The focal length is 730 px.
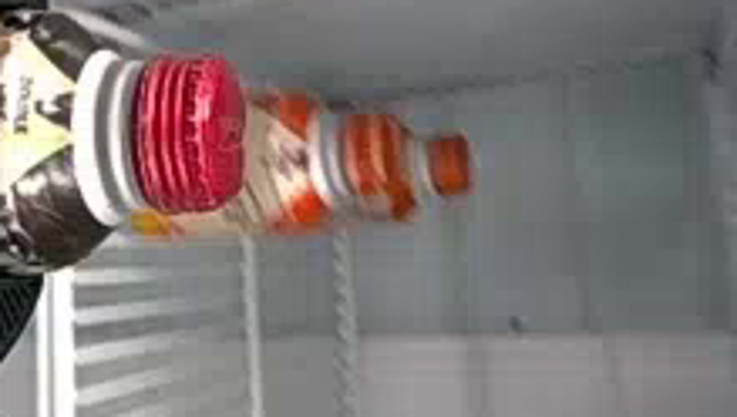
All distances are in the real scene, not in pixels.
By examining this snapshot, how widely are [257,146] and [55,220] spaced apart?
172mm

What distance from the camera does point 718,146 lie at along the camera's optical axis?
52.5 cm

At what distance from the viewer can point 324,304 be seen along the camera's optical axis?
23.78 inches

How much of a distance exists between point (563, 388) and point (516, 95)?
0.712 feet

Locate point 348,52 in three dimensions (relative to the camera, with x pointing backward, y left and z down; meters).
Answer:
(-0.450, 0.013, -0.098)

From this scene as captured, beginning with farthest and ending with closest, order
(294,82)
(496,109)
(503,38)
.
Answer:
(496,109), (294,82), (503,38)

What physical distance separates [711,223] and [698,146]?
5.4 centimetres

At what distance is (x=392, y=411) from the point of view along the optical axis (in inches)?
23.72

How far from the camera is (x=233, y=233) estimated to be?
1.063 ft

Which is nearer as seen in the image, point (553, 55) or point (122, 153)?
point (122, 153)

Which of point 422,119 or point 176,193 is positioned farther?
point 422,119

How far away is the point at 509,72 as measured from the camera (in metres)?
0.539

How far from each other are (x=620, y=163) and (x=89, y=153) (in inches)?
19.18

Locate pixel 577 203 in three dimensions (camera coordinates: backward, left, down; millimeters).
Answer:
(-567, -152, -5)

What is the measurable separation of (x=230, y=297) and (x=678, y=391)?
1.013 feet

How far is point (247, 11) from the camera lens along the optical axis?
14.09 inches

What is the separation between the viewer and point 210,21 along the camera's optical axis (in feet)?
1.206

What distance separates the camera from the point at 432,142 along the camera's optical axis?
44.0 centimetres

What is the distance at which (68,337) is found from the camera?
0.972 ft

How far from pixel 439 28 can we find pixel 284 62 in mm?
102

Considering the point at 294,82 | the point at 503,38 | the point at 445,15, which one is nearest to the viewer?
the point at 445,15

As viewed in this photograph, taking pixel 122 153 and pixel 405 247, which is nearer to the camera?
pixel 122 153

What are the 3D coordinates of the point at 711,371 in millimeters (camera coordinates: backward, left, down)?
(-525, -223, 106)
